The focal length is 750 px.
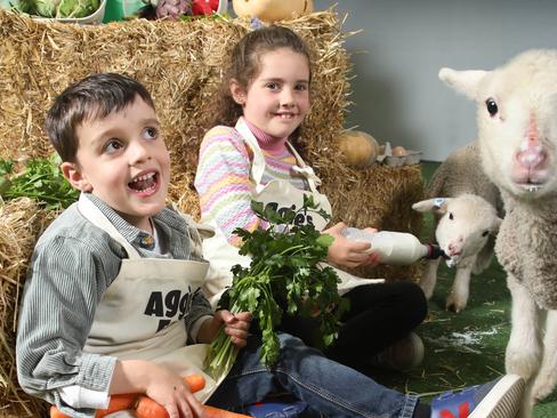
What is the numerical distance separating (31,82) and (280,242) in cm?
183

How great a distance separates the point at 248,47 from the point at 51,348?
1.42 m

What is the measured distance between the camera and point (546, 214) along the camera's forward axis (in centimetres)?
203

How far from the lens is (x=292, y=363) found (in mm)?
1939

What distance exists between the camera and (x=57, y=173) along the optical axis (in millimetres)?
2666

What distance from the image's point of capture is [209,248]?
2424mm

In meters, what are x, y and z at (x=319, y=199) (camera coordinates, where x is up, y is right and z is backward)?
(0.03, 0.14, -2.66)

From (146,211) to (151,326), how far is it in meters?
0.28

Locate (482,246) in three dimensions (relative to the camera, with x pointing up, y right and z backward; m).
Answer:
(-0.17, 0.94, -3.44)

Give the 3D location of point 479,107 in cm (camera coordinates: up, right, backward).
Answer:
(28, 57, -208)

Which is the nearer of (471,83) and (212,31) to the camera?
(471,83)

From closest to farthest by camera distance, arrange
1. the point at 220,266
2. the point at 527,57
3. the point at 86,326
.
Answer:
the point at 86,326 < the point at 527,57 < the point at 220,266

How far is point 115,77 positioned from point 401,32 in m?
5.72

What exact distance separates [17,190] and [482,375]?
1.77 metres

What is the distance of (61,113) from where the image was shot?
181cm

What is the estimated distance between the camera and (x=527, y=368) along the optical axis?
2.23m

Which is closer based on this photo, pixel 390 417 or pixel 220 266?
pixel 390 417

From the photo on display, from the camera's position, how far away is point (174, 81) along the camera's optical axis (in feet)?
10.4

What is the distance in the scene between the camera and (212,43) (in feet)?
10.3

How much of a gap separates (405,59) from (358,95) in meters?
0.60

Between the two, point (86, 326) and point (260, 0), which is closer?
point (86, 326)

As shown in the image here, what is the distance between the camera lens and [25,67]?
3213mm

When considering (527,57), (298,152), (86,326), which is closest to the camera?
(86,326)
